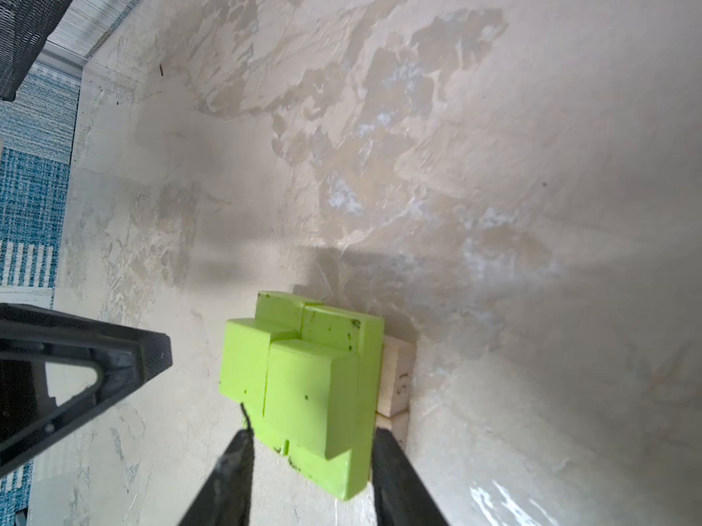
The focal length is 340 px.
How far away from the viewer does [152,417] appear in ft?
0.87

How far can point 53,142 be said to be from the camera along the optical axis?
0.54 m

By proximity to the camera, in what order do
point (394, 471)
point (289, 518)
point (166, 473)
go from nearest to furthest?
point (394, 471) → point (289, 518) → point (166, 473)

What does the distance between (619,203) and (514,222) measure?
0.03m

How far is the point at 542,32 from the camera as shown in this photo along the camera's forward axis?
12.4 centimetres

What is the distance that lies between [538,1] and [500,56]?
1.8 centimetres

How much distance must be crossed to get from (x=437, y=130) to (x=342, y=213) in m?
0.05

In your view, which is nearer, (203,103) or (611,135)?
(611,135)

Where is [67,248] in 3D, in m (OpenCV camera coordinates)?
(-0.429, -0.021, 0.467)

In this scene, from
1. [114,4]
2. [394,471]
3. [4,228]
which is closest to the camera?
[394,471]

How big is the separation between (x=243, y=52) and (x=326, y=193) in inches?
5.30

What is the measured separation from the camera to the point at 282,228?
19.2cm

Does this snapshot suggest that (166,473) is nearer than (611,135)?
No

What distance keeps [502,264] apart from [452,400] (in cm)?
5.0

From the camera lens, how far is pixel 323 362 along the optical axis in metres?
0.11

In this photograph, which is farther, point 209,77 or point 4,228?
point 4,228

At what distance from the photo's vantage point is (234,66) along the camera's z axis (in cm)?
23.5

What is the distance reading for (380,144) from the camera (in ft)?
0.52

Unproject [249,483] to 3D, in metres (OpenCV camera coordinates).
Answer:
(-0.026, 0.053, 0.085)

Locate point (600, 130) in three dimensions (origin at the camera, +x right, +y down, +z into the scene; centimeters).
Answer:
(7.5, -3.8, 11.3)

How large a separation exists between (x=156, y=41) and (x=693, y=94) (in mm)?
406

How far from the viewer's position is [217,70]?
9.81 inches

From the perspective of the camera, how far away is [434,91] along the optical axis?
0.477 ft
